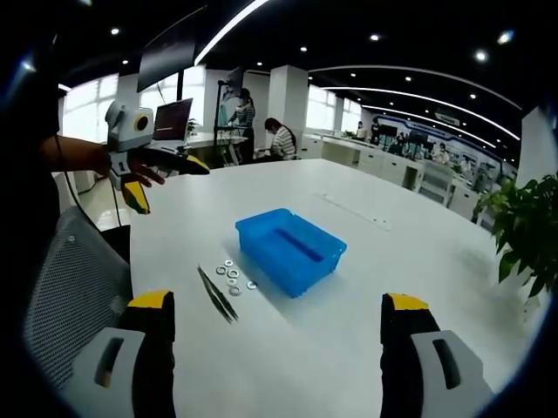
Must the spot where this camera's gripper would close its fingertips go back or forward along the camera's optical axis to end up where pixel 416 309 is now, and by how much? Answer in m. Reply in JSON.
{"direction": "back", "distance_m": 0.058}

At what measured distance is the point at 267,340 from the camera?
0.186m

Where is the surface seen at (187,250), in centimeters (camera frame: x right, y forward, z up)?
(-17.9, 31.7, -7.2)

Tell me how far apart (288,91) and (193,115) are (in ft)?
7.434

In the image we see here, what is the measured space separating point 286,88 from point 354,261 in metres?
4.420

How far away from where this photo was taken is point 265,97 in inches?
161.55

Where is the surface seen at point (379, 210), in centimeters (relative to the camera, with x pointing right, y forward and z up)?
(33.5, 55.9, 0.9)

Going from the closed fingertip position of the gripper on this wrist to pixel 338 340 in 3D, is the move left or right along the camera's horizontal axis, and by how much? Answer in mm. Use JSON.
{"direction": "right", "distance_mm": 71}

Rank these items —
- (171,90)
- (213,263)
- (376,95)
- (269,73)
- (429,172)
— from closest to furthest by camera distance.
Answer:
1. (213,263)
2. (429,172)
3. (171,90)
4. (269,73)
5. (376,95)

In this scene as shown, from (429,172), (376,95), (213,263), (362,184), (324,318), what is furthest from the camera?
(376,95)

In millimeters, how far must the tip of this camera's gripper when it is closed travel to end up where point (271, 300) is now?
136

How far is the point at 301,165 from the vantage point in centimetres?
100.8

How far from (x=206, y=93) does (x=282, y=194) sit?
4.370 meters

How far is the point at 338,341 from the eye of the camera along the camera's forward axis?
0.185 m

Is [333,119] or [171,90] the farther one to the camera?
[333,119]

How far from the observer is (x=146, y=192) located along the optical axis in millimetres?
547

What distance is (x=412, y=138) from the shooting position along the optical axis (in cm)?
384.9

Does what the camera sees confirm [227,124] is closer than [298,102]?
Yes

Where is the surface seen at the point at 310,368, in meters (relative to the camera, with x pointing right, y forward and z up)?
(0.035, 0.152, -0.178)

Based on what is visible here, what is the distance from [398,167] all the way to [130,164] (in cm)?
272.7

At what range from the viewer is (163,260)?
0.281 meters

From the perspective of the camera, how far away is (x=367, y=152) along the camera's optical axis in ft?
8.036

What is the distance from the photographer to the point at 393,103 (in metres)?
4.347

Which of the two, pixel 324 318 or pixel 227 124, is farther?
pixel 227 124

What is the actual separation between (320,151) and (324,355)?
3.394 meters

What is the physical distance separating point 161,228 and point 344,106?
21.304 ft

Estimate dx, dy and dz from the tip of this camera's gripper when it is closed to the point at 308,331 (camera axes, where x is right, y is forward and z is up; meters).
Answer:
(0.032, 0.075, -0.091)
